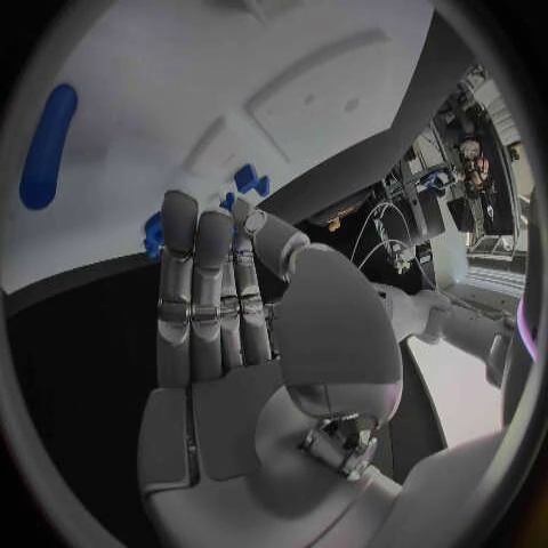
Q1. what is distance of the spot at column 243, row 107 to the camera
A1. 3.3 in

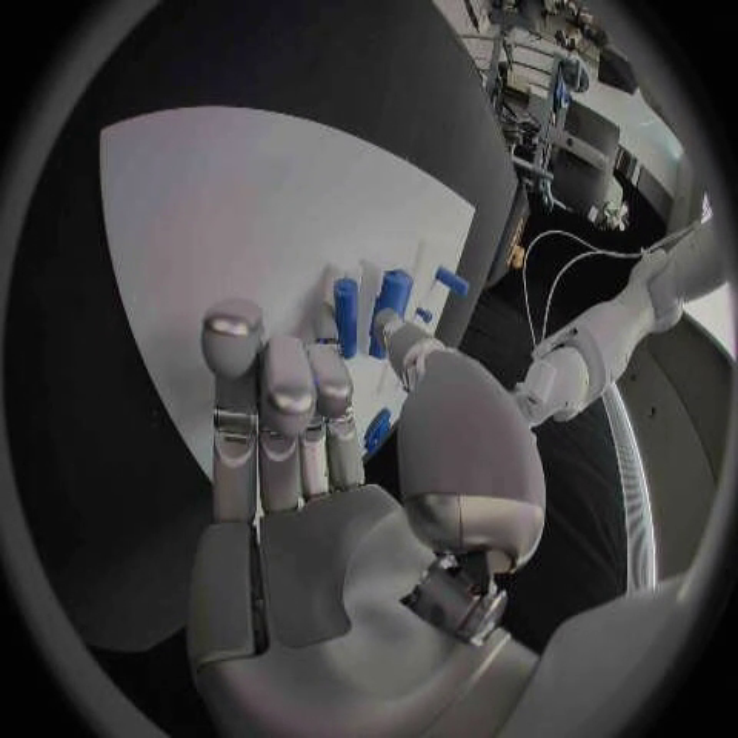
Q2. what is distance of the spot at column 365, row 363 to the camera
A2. 8.4 in

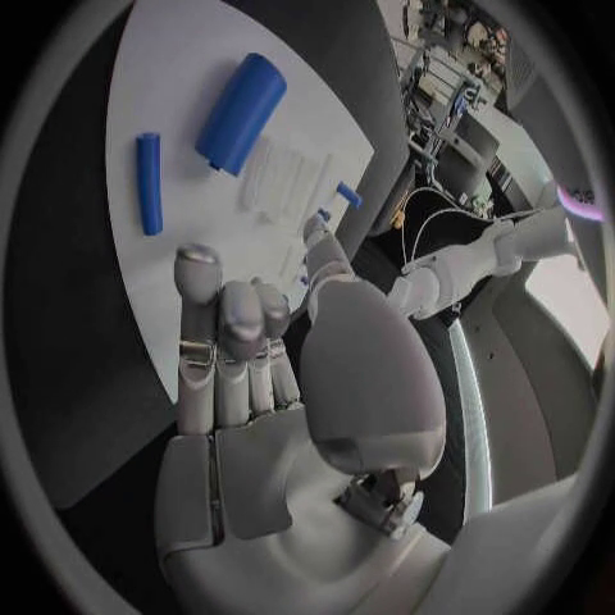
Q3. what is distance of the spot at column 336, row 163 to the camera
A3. 8.4 in

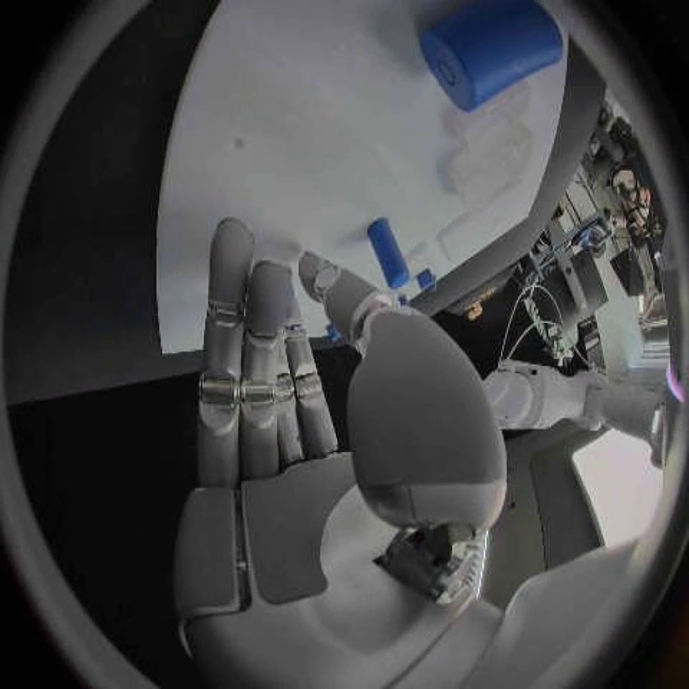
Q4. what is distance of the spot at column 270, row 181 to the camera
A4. 3.4 in

